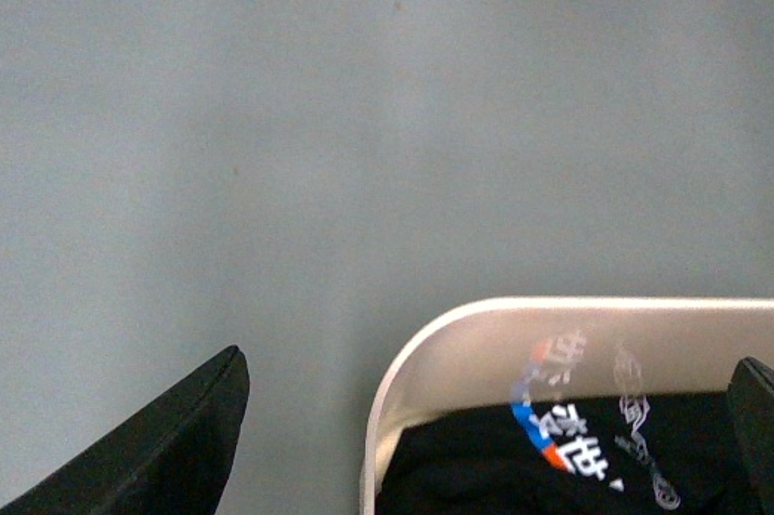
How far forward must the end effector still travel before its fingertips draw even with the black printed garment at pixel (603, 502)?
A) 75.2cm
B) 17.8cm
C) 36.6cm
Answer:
B
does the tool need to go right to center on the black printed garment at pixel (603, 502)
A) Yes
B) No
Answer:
A
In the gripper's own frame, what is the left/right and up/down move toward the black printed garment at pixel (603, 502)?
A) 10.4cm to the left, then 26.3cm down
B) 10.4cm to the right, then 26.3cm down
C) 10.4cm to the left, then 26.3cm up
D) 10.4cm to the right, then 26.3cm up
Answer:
B
